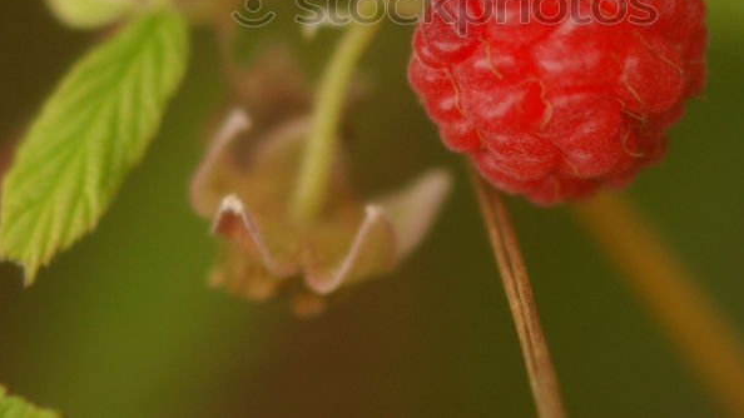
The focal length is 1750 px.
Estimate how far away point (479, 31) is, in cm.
7.8
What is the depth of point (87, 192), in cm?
8.4
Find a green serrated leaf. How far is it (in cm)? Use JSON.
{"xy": [88, 139], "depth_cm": 8.6}
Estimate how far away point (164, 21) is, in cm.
8.9
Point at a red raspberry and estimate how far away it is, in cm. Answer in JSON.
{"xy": [558, 43], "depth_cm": 7.7}
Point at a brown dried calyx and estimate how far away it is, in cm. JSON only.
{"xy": [266, 213], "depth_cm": 8.9}
